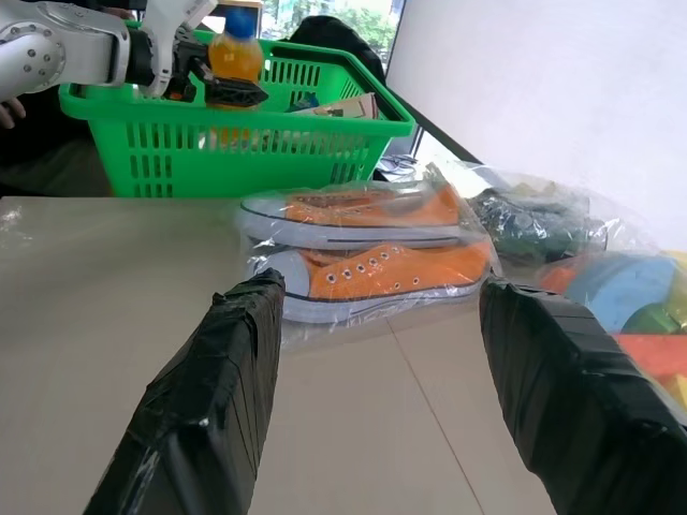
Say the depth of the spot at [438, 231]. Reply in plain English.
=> From where the picture was taken, the spot at [438, 231] is about 45 cm away.
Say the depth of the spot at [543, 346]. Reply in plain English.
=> From where the picture was taken, the spot at [543, 346] is about 7 cm away.
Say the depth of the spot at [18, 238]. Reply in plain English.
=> From where the picture was taken, the spot at [18, 238] is about 41 cm away.
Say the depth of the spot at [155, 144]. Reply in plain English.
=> From where the picture was taken, the spot at [155, 144] is about 47 cm away.
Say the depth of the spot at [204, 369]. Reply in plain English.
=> From where the picture was taken, the spot at [204, 369] is about 6 cm away.
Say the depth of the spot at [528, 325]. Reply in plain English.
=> From where the picture was taken, the spot at [528, 325] is about 8 cm away.
